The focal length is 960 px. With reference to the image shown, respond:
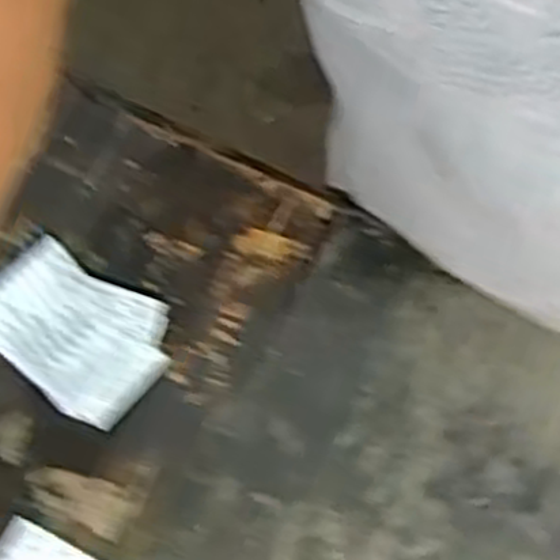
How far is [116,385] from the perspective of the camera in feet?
1.84

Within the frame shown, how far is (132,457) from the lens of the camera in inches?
21.60

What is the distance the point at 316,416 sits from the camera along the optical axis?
20.98 inches

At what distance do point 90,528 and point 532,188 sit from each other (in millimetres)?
338

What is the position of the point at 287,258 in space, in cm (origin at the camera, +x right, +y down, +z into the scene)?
(0.5, -1.2, 56.6)

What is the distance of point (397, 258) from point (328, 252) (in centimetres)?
4.0

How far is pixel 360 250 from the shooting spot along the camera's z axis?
547 millimetres

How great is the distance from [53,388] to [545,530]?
0.28 m

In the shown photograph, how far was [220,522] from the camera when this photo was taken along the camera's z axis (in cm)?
52.6

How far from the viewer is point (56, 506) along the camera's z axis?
1.800 ft

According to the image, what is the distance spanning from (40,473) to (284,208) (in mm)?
199

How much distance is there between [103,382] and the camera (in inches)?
22.09

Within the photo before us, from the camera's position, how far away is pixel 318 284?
54.6cm

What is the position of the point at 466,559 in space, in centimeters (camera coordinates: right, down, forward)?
(9.8, 14.6, 50.1)

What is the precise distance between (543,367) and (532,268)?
17.8cm

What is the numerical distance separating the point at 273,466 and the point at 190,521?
0.05 meters

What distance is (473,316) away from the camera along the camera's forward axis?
529mm

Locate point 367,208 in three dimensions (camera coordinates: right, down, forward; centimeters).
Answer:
(5.1, -4.2, 55.9)
